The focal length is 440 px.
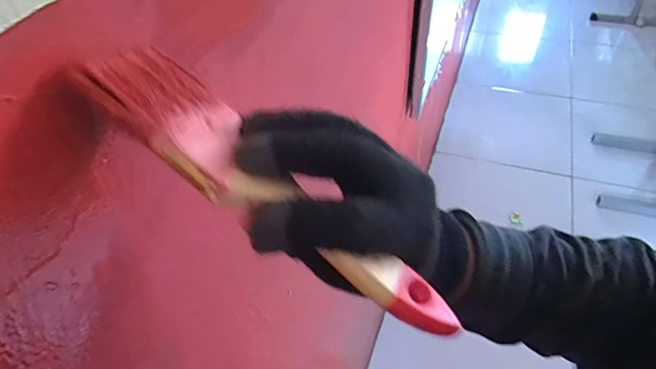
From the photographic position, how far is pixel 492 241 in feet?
0.924

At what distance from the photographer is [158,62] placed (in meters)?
0.206

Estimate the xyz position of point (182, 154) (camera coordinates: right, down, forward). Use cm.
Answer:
(-5.8, -1.2, 17.7)

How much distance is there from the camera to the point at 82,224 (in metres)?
0.214

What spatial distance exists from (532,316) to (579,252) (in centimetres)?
5.5

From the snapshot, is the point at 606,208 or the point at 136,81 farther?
the point at 606,208

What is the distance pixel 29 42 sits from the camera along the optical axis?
0.170m

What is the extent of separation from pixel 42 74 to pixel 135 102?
0.120ft

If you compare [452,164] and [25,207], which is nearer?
[25,207]

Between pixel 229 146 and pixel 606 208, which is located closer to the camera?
pixel 229 146

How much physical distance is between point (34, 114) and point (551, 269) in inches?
11.54

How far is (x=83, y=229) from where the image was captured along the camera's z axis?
214 mm

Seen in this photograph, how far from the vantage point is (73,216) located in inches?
8.19

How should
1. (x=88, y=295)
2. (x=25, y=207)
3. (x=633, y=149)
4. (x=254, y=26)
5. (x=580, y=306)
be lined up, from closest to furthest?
1. (x=25, y=207)
2. (x=88, y=295)
3. (x=580, y=306)
4. (x=254, y=26)
5. (x=633, y=149)

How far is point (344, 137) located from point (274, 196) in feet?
0.132

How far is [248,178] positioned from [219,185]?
1.2 centimetres

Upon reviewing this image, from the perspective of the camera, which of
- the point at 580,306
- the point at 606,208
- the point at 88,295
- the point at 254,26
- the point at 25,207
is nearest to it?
the point at 25,207

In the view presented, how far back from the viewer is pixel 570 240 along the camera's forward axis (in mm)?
306

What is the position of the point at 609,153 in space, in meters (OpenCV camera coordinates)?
(1.304, -0.143, 2.049)

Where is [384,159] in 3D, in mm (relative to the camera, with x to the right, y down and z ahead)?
(25, -11, 200)

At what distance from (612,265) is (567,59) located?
2634mm

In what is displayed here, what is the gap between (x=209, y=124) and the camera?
0.644 feet

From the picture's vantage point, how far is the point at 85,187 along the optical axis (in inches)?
8.27
